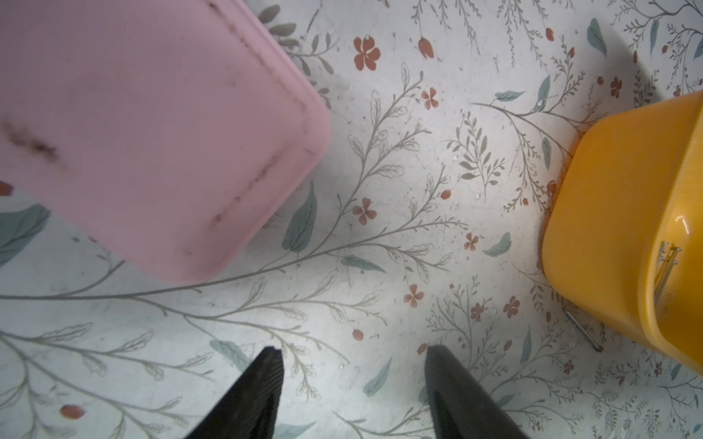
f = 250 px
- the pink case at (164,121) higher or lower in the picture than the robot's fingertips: higher
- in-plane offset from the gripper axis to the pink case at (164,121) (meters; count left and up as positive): [0.06, 0.08]
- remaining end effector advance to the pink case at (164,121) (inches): 1
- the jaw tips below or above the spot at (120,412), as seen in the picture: above
